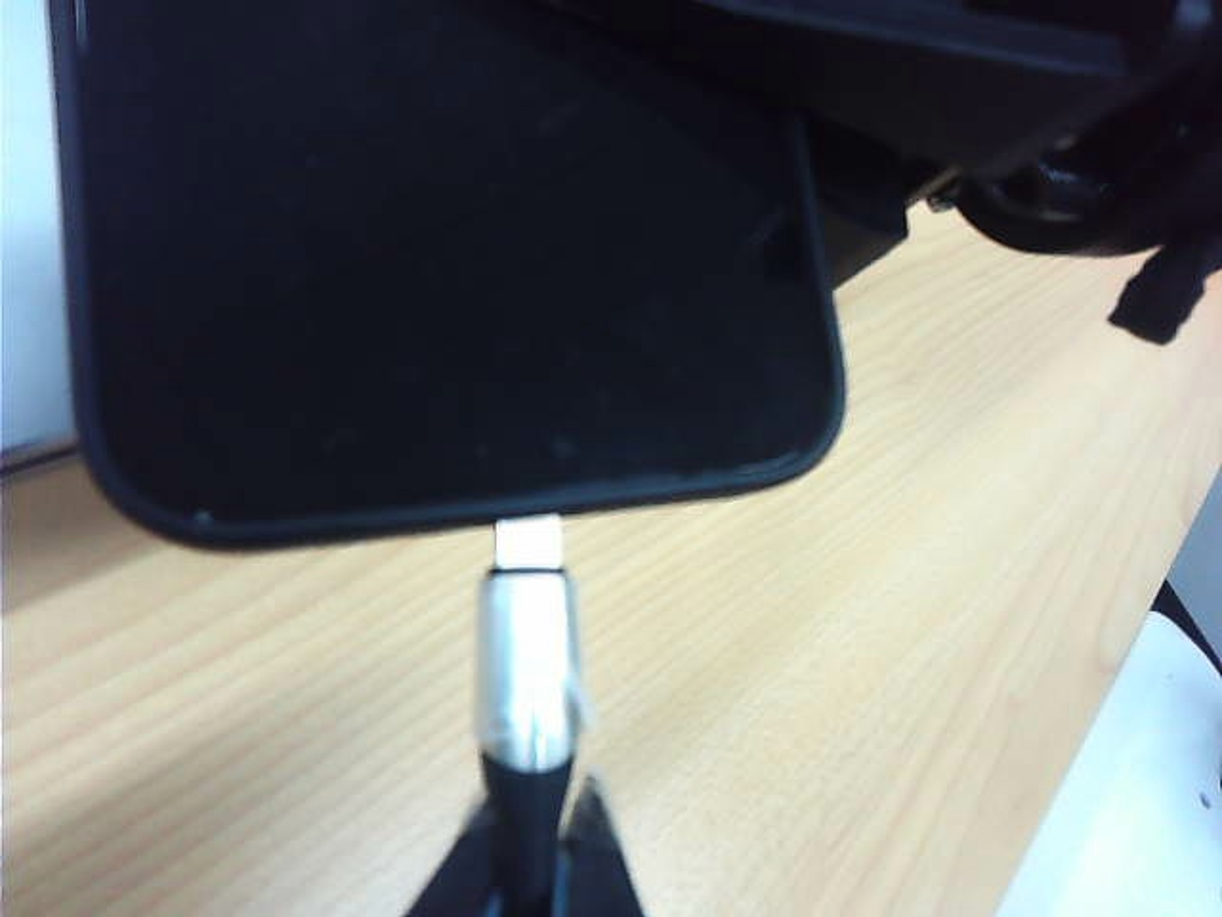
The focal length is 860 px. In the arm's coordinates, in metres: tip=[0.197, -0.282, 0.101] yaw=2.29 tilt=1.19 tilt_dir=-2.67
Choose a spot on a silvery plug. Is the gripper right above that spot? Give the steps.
Silvery plug: at (531, 660)
Going straight down, the gripper lands at: (335, 897)
Error right in the picture ≈ -0.011 m (measured in the arm's xy plane; from this camera angle, the point appears right of the landing spot)
Error up in the picture ≈ 0.009 m
Picture right, in the arm's axes = (cos(yaw), sin(yaw)) = (cos(2.29), sin(2.29)) = (-0.659, 0.752)
Picture up, in the arm's axes = (-sin(yaw), cos(yaw)) = (-0.752, -0.659)
Move = error right × picture right + error up × picture up = -0.011 × (-0.659, 0.752) + 0.009 × (-0.752, -0.659) = (0.000, -0.014) m
New position = tip + move = (0.197, -0.282) + (0.000, -0.014) = (0.197, -0.296) m
Distance to move = √(0.000² + (-0.014)²) = 0.014 m
Lined up (within 0.02 m)? 0.014 < 0.02, so yes
